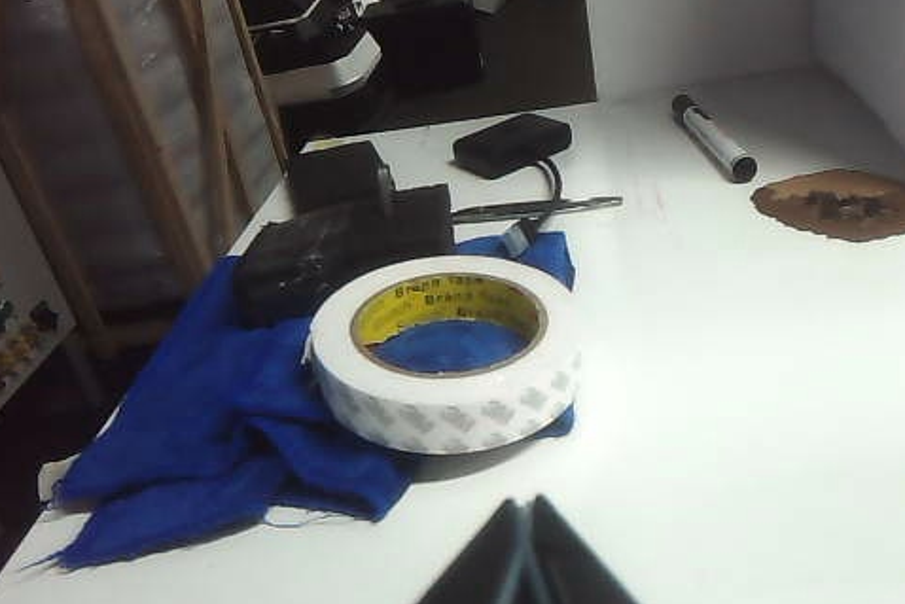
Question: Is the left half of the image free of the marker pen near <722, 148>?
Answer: Yes

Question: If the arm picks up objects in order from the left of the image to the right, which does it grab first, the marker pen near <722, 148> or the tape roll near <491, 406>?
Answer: The tape roll

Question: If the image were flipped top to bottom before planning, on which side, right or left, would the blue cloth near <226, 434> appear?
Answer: Left

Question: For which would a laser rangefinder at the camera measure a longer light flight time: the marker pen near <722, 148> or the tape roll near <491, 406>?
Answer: The marker pen

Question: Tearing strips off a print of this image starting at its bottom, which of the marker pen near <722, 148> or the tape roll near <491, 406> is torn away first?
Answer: The tape roll

